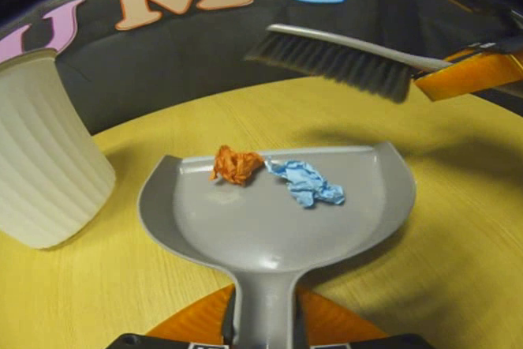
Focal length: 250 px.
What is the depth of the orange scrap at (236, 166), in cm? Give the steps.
Physical span ≈ 4.0 cm
Endpoints: (214, 161), (256, 171)
Span in the image = √((256 - 214)² + (171 - 161)²) = 43 px
Depth = focal length × physical span / span in the image = 250 × 4.0 / 43 = 23.3 cm
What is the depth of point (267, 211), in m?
0.20
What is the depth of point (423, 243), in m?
0.17
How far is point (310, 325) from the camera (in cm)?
9.5
